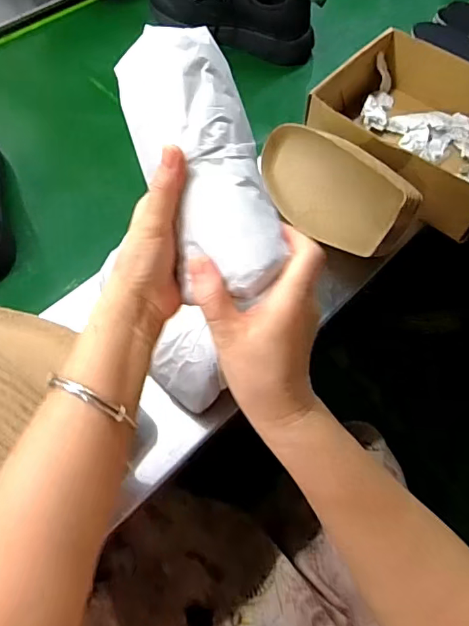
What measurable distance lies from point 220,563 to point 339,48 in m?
0.825

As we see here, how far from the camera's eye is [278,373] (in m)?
0.323

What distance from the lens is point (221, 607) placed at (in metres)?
0.704

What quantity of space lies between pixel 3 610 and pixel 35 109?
0.827 meters

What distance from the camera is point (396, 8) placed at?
91.4 cm

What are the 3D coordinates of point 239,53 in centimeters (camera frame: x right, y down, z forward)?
(0.8, -46.6, 79.0)

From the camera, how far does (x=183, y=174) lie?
309mm

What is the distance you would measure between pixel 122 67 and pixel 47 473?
27.3 centimetres

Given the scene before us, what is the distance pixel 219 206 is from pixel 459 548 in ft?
0.911

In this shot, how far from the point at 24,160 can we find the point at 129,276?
1.897 ft

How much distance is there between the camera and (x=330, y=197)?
60.9 centimetres

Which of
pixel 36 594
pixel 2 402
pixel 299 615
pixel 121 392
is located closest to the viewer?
pixel 36 594

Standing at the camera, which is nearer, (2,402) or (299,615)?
(2,402)

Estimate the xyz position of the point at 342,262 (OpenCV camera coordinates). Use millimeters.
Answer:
(133, -73, 616)

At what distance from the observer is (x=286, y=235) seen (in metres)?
0.330

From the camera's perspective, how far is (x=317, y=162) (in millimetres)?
614

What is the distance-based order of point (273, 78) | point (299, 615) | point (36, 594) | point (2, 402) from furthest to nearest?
1. point (273, 78)
2. point (299, 615)
3. point (2, 402)
4. point (36, 594)

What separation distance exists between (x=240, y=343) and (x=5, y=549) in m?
0.173

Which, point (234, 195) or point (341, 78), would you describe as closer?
point (234, 195)

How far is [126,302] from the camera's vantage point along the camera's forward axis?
1.111 feet

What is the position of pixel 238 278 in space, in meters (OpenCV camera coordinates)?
(0.002, -0.027, 0.315)

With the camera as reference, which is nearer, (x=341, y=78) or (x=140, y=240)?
(x=140, y=240)

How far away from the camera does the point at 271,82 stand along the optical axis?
794 millimetres
